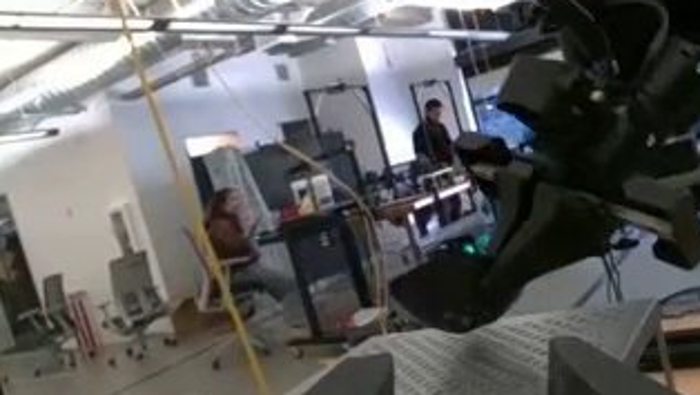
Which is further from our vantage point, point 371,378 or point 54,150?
point 54,150

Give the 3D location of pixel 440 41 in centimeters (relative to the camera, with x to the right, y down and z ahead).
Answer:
(72.2, -122.8, 574.5)

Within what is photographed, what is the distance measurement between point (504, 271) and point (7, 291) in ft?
19.872

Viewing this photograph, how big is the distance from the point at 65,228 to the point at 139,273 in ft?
2.190

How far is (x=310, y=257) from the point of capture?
5092mm

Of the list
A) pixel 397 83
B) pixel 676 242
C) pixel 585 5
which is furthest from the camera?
pixel 397 83

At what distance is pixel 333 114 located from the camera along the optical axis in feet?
18.310

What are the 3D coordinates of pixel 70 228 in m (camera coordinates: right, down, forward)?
(-2.215, 0.255, 5.873)

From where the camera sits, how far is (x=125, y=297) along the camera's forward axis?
19.296ft

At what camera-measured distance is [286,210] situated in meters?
4.667

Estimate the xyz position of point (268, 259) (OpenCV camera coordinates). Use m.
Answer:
(-0.557, 0.438, 5.056)

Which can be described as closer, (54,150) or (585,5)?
(585,5)

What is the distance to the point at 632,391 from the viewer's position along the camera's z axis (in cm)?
8.1

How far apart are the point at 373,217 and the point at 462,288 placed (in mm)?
4523

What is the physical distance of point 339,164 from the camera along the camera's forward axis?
508.1 centimetres

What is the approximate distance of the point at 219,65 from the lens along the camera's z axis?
5742mm

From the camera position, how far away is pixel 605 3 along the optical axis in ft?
1.361

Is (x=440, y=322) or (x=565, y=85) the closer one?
(x=565, y=85)

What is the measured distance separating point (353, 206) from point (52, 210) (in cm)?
262.6

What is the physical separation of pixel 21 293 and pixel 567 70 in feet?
19.948

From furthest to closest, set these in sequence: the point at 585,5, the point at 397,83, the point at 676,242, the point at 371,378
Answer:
the point at 397,83, the point at 585,5, the point at 676,242, the point at 371,378

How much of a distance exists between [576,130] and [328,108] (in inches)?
205.63

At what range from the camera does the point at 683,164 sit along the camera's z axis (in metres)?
1.149
